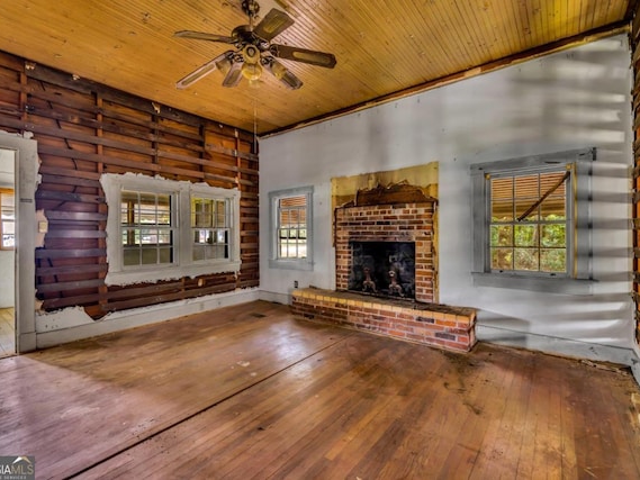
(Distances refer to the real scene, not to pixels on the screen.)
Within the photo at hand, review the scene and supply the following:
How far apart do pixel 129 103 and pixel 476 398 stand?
545cm

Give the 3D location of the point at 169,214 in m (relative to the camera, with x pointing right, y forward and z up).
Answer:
(-2.44, 5.01, 0.42)

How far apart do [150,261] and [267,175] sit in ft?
8.42

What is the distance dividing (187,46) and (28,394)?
3.58 metres

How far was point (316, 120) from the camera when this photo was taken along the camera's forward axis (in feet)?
17.5

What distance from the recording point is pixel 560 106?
3.23 m

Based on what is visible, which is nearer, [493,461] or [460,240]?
[493,461]

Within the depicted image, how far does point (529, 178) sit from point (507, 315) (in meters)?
1.60

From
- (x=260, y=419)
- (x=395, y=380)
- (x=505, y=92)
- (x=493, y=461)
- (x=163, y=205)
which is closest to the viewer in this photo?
(x=493, y=461)

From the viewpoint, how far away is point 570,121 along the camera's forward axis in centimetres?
317

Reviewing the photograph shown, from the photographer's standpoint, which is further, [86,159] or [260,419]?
[86,159]

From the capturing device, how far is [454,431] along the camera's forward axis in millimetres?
2045

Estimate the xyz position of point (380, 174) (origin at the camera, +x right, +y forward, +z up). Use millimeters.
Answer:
(903, 4586, 971)

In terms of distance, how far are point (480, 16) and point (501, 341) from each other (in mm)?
3396

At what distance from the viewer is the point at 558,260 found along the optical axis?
341cm

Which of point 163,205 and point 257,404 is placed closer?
point 257,404

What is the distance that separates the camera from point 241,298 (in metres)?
5.84

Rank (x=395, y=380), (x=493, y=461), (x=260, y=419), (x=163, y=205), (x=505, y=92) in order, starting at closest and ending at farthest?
(x=493, y=461) < (x=260, y=419) < (x=395, y=380) < (x=505, y=92) < (x=163, y=205)

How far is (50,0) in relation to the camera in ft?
8.73

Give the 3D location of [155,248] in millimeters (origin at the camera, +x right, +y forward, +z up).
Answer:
(-2592, 4895, -142)

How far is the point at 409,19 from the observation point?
291 cm

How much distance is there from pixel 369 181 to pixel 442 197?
115cm

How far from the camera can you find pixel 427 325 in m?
3.65
